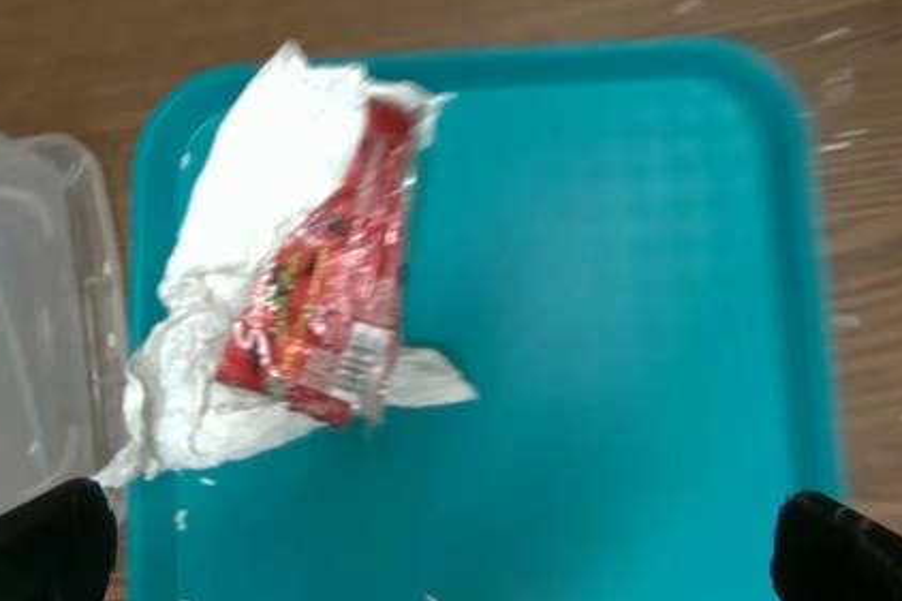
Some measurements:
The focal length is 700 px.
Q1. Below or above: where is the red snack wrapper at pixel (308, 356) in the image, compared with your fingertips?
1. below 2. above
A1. 2

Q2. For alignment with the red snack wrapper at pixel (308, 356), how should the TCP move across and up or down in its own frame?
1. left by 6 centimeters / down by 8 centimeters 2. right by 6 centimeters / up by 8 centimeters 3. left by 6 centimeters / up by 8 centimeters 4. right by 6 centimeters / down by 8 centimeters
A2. 1

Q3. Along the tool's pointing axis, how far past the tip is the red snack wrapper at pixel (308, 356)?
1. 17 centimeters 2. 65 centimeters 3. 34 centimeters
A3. 1

